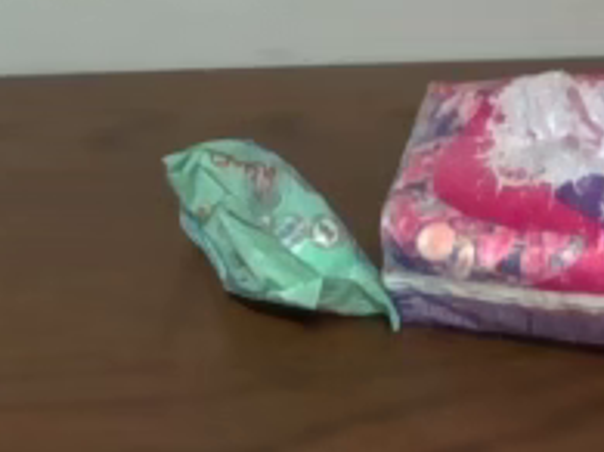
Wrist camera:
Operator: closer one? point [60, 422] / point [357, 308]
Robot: point [60, 422]
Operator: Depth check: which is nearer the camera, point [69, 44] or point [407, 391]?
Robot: point [407, 391]
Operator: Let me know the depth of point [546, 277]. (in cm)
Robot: about 38.0 cm
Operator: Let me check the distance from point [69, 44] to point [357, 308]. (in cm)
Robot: about 28.3 cm
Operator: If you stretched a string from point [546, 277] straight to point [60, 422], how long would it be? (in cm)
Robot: about 17.9 cm
